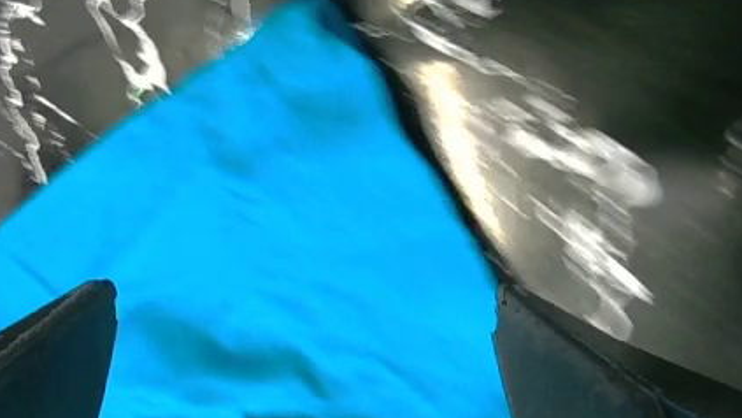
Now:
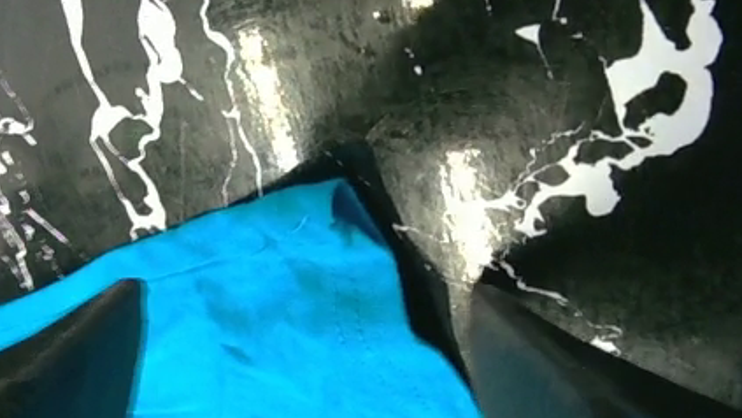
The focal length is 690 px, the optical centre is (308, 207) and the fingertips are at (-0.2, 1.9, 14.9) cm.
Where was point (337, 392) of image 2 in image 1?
[336, 224]
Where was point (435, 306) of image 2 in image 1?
[416, 108]
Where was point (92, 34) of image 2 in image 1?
out of view
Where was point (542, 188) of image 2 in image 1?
out of view
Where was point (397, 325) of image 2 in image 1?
[388, 139]
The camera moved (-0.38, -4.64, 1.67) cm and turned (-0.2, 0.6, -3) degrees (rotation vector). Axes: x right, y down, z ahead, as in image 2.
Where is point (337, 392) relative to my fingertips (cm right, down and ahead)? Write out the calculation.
Match in image 1: (336, 224)
Lens distortion: small
Corrected for the turn = (336, 224) rotated by (0.2, -0.6, 3) degrees = (328, 223)
Parallax in y = 223 - 392 = -169 px
Pixels from centre = 223 - 207 = 16 px
Depth = (focal length * move down - pixels from centre * move ahead) / parallax = (690 * (-4.64) - 16 * 1.67) / (-169) = (-3201.6 - 26.72) / (-169) = -3228.32 / (-169) = 19.1 cm
Right of the camera = (x - centre x) * depth / focal length = (337 - 308) * 19.1 / 690 = 0.8 cm
Down from the camera = (y - centre y) * depth / focal length = (392 - 207) * 19.1 / 690 = 5.1 cm
Offset = (right, down, depth) - fingertips = (0.8, 5.1, 19.1) - (-0.2, 1.9, 14.9) = (1.0, 3.2, 4.2) cm
Between the fingers? no
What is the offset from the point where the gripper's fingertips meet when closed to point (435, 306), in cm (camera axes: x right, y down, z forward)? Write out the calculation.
Match in image 1: (416, 108)
Lens distortion: small
Corrected for the turn = (416, 108) rotated by (0.2, -0.6, 3) degrees = (414, 111)
Parallax in y = 111 - 306 = -195 px
Pixels from centre = 111 - 207 = -96 px
Depth = (focal length * move down - pixels from centre * move ahead) / parallax = (690 * (-4.64) - (-96) * 1.67) / (-195) = (-3201.6 - (-160.32)) / (-195) = -3041.28 / (-195) = 15.6 cm
Right of the camera = (x - centre x) * depth / focal length = (435 - 308) * 15.6 / 690 = 2.9 cm
Down from the camera = (y - centre y) * depth / focal length = (306 - 207) * 15.6 / 690 = 2.2 cm
Offset = (right, down, depth) - fingertips = (2.9, 2.2, 15.6) - (-0.2, 1.9, 14.9) = (3.1, 0.3, 0.7) cm
Between the fingers? maybe
